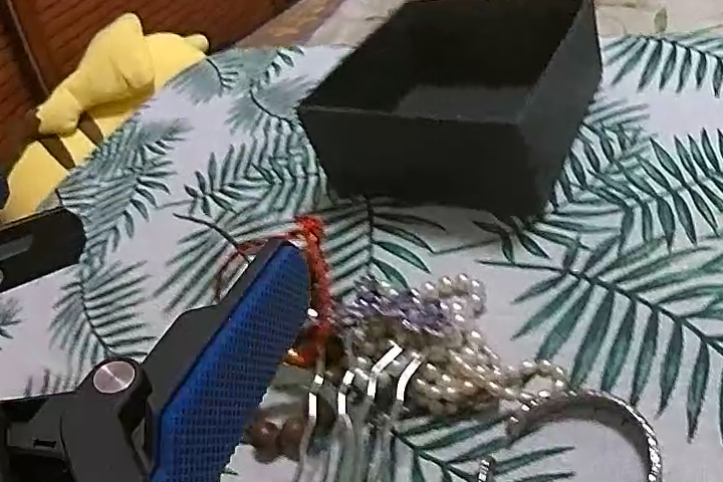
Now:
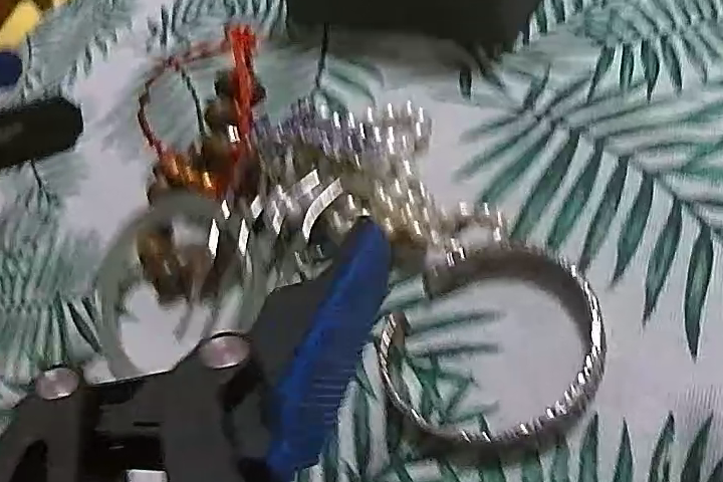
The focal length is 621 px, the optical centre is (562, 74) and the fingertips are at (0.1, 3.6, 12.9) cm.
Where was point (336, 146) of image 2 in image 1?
[415, 324]
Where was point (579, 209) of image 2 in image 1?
[624, 354]
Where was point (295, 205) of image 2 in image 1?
[382, 373]
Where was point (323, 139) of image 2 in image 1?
[401, 317]
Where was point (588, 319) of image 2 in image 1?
[645, 444]
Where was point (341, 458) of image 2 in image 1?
out of view
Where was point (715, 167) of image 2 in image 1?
out of view
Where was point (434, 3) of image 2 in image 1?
[471, 180]
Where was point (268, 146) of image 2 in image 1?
[344, 322]
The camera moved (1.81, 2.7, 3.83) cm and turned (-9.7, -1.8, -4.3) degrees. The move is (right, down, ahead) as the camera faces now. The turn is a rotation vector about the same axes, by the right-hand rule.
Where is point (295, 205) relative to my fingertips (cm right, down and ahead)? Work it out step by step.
In image 1: (382, 373)
Lens distortion: large, but it mostly cancels out here
With the camera's turn undone = (382, 373) rotated by (9.7, 1.8, 4.3) degrees = (397, 238)
Shift in x = 397 − 295 = 102 px
Pixels from centre = 397 − 562 = -165 px
Depth = (focal length × move right − pixels from centre × move ahead) / shift = (621 × 1.81 − (-165) × 3.83) / 102 = (1124.01 − (-631.95)) / 102 = 1755.96 / 102 = 17.2 cm
Right of the camera ≈ -8.1 cm
Down from the camera ≈ 4.0 cm
From the fingertips = (right, down, depth) − fingertips = (-8.1, 4.0, 17.2) − (0.1, 3.6, 12.9) = (-8.2, 0.4, 4.3) cm
Between the fingers? no
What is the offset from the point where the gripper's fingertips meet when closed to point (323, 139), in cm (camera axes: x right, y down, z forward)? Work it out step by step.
In image 1: (401, 317)
Lens distortion: large, but it mostly cancels out here
With the camera's turn undone = (401, 317) rotated by (9.7, 1.8, 4.3) degrees = (416, 190)
Shift in x = 416 − 323 = 93 px
Pixels from centre = 416 − 562 = -146 px
Depth = (focal length × move right − pixels from centre × move ahead) / shift = (621 × 1.81 − (-146) × 3.83) / 93 = (1124.01 − (-559.18)) / 93 = 1683.19 / 93 = 18.1 cm
Right of the camera ≈ -7.4 cm
Down from the camera ≈ 2.0 cm
From the fingertips = (right, down, depth) − fingertips = (-7.4, 2.0, 18.1) − (0.1, 3.6, 12.9) = (-7.5, -1.6, 5.2) cm
Between the fingers? no
